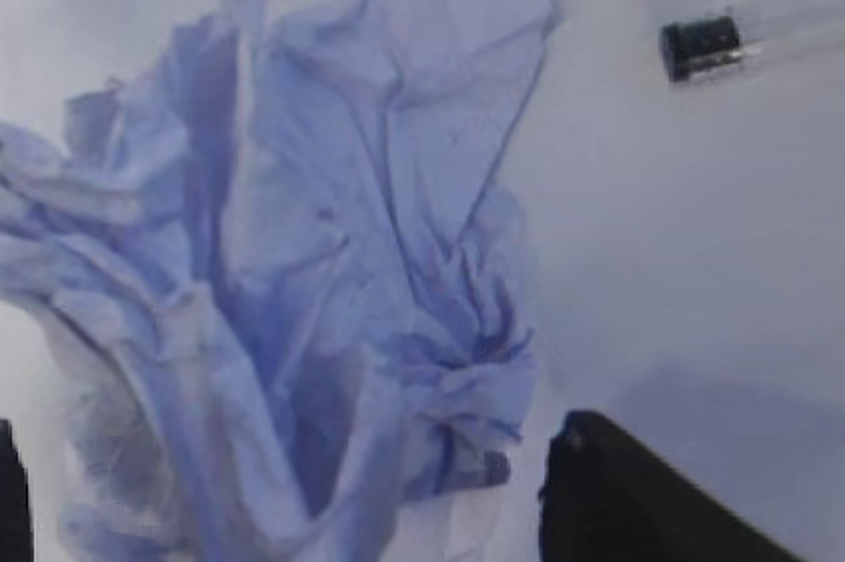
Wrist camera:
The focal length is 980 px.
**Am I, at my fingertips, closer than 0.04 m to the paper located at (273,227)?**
Yep

